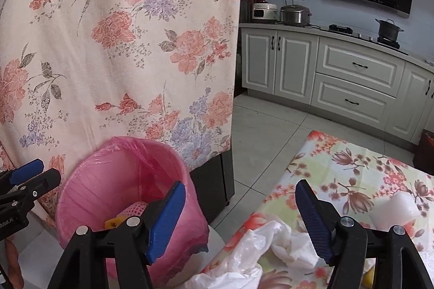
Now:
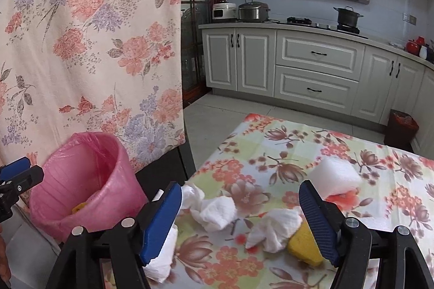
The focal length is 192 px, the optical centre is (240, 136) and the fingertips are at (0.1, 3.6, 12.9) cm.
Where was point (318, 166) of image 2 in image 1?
[389, 199]
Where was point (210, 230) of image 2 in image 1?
[293, 266]
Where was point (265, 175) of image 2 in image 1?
[338, 204]
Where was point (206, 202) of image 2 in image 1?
[296, 240]
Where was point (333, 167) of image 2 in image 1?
[405, 202]
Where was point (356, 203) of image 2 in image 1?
[412, 234]
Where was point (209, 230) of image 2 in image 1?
[293, 266]
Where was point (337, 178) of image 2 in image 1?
[407, 213]
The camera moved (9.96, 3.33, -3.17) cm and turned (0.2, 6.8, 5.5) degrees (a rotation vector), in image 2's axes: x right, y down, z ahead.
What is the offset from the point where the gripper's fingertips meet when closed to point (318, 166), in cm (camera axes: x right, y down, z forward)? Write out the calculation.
In image 1: (389, 199)
Lens distortion: too large to triangulate
Estimated depth ≈ 27.7 cm
Right of the camera ≈ 12.1 cm
Down from the camera ≈ 4.7 cm
Offset = (right, down, depth) - fingertips = (12.1, 4.7, 27.7) - (0.1, 3.6, 12.9) = (12.0, 1.1, 14.8) cm
Between the fingers? no
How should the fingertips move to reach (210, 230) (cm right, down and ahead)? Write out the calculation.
In image 1: (293, 266)
Lens distortion: too large to triangulate
Estimated depth ≈ 22.9 cm
Right of the camera ≈ -4.0 cm
Down from the camera ≈ 12.5 cm
Offset = (right, down, depth) - fingertips = (-4.0, 12.5, 22.9) - (0.1, 3.6, 12.9) = (-4.1, 8.9, 10.0) cm
Between the fingers? no
